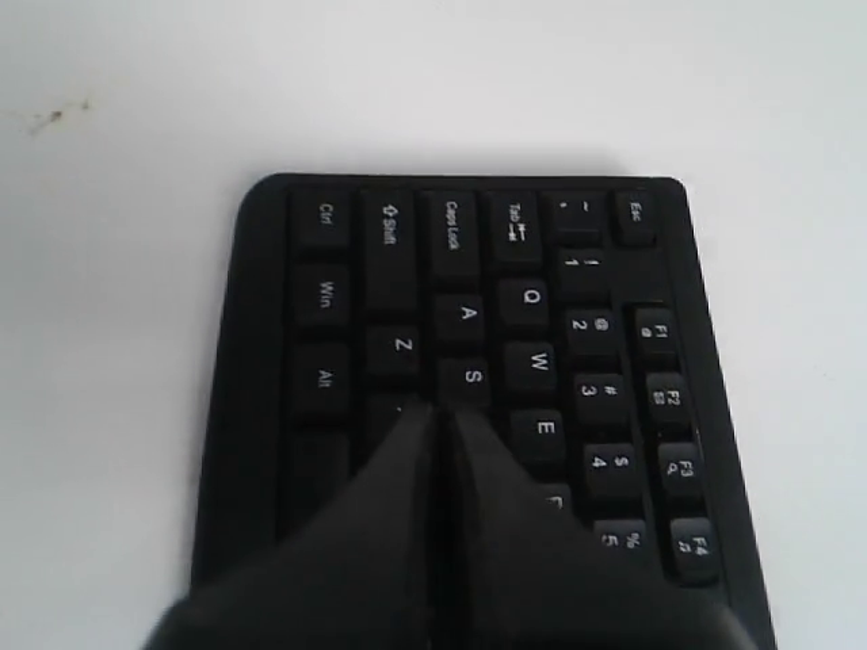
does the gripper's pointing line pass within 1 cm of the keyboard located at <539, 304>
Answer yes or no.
No

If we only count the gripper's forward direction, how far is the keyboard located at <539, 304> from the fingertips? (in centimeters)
Something like 7.8 cm.

